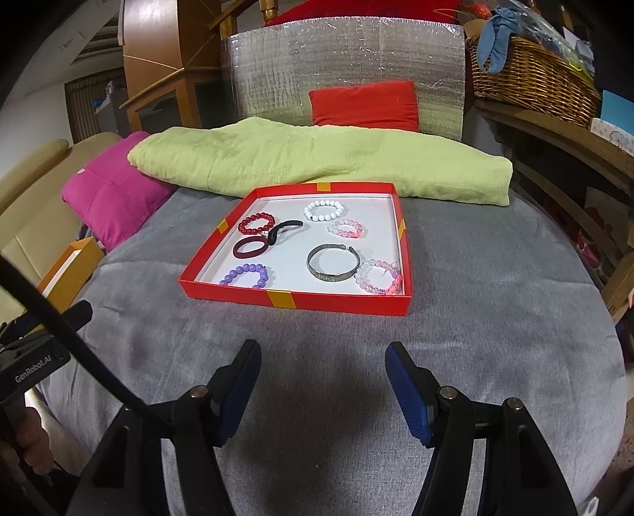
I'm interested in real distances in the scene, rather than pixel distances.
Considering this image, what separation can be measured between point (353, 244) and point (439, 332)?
161 mm

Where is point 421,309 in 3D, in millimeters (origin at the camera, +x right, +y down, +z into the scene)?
(105, 31, 238)

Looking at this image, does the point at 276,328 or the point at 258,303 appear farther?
the point at 258,303

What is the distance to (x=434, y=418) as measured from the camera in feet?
0.215

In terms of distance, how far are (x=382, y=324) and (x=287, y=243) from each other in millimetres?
177

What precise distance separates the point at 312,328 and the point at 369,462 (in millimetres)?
136

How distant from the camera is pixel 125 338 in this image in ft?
0.773

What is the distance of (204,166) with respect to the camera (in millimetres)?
435

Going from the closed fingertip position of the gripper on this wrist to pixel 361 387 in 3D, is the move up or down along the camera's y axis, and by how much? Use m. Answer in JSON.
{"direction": "down", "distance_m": 0.053}

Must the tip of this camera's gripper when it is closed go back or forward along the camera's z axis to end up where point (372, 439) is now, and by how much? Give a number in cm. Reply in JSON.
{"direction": "forward", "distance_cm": 2.6}

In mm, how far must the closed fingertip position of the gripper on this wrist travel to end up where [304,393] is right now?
84

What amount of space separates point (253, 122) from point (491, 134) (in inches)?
38.07

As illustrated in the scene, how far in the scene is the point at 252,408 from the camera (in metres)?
0.180

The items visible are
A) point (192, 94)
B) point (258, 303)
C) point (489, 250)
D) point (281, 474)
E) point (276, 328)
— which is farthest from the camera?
point (192, 94)

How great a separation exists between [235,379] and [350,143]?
49.1cm

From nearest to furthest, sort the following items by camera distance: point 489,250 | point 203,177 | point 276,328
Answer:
1. point 276,328
2. point 489,250
3. point 203,177

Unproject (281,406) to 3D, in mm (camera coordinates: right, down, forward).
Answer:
(-33, 104, 181)

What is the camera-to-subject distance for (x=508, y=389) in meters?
0.158

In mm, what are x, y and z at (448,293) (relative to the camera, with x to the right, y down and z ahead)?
(144, 15, 250)

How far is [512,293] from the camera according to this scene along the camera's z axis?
0.791 ft

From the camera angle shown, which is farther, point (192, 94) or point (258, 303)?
point (192, 94)

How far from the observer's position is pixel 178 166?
1.427 feet

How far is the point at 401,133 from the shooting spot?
17.97 inches

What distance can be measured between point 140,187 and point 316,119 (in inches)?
27.19

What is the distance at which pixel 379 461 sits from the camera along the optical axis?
142mm

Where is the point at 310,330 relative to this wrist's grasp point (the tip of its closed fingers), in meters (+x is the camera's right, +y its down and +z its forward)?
(-0.012, 0.012, 0.104)

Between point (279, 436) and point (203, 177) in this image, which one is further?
point (203, 177)
